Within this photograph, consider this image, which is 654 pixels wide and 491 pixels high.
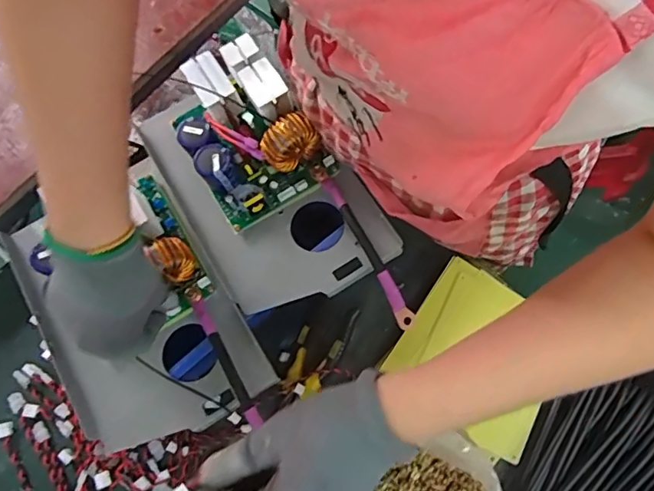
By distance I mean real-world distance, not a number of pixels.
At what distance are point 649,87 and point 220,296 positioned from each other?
41.3cm

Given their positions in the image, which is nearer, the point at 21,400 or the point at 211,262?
the point at 211,262

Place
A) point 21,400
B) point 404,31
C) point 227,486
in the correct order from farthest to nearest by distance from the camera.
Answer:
point 21,400 → point 227,486 → point 404,31

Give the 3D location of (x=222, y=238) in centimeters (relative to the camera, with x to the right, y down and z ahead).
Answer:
(-10.4, -0.7, 53.3)

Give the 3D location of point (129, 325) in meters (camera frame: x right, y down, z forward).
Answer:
(-0.150, 0.061, 0.410)

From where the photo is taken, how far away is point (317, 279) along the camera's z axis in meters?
0.506

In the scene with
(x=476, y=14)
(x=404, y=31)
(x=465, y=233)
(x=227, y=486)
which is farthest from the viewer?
(x=465, y=233)

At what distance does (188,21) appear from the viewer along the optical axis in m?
0.648

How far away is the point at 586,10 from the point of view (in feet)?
0.555

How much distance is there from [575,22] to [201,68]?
393 millimetres

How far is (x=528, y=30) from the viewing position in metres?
0.188

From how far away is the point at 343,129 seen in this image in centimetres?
43.6

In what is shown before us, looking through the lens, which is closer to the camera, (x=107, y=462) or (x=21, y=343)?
(x=107, y=462)

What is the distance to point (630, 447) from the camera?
479 mm

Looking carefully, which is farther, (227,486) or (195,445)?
(195,445)

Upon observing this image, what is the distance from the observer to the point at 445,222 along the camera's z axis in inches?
17.87

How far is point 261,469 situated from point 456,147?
0.695 feet

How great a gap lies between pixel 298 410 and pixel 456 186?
0.512 feet

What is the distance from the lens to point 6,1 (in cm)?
30.7

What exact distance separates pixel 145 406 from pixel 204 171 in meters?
0.224

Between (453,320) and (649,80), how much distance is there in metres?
0.392

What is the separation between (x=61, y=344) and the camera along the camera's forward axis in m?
0.503

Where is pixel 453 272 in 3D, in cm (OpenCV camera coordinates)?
(13.6, 2.9, 55.3)
